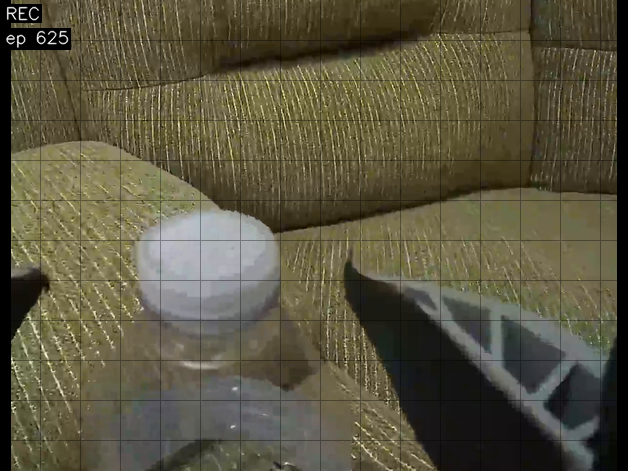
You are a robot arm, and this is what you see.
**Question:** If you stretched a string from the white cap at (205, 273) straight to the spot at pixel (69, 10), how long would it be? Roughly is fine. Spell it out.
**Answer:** five hundred twenty-nine millimetres

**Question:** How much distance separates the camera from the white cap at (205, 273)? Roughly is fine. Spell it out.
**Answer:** eighty-seven millimetres

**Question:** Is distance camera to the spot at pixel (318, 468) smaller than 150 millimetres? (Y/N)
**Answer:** Y

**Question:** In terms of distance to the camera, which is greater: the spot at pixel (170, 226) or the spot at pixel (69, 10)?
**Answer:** the spot at pixel (69, 10)

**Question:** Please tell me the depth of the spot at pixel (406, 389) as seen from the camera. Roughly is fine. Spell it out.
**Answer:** one hundred four millimetres

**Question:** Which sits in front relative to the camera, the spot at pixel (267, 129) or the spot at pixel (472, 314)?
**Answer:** the spot at pixel (472, 314)

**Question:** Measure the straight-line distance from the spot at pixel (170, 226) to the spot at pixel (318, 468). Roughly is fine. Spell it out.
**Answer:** sixty millimetres

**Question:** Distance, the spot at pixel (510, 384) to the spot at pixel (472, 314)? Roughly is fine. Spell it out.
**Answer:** eighteen millimetres

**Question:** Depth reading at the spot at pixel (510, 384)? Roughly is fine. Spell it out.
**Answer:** seventy-seven millimetres

